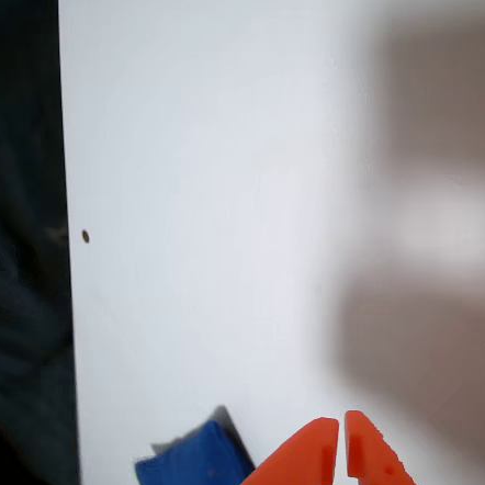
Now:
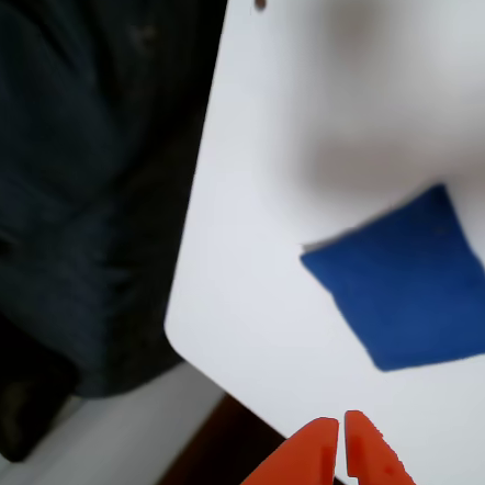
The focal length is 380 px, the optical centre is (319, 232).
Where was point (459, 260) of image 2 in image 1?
out of view
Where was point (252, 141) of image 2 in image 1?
[103, 355]
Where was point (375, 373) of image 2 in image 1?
out of view
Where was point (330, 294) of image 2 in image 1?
out of view
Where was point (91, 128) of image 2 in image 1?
[28, 311]
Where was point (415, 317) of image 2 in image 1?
out of view
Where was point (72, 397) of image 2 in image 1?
out of view
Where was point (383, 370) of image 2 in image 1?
out of view
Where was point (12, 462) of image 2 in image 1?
out of view
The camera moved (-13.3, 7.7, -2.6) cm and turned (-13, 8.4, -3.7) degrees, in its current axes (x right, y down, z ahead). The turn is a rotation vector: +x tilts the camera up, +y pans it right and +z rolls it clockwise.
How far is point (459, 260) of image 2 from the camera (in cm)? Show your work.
In image 1: out of view, so can't triangulate
Depth by eye ≈ 22.4 cm
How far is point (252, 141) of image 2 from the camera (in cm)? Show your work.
In image 1: (103, 355)
Lens distortion: small
Without the rotation = (103, 355) rotated by (13, -8.4, 3.7) degrees = (29, 256)
Shift in x = 29 − 252 = -223 px
Pixels from centre = 29 − 319 = -290 px
Depth = (focal length × move right − pixels from centre × move ahead) / shift = (380 × (-13.3) − (-290) × (-2.6)) / (-223) = (-5054 − 754) / (-223) = -5808 / (-223) = 26.0 cm
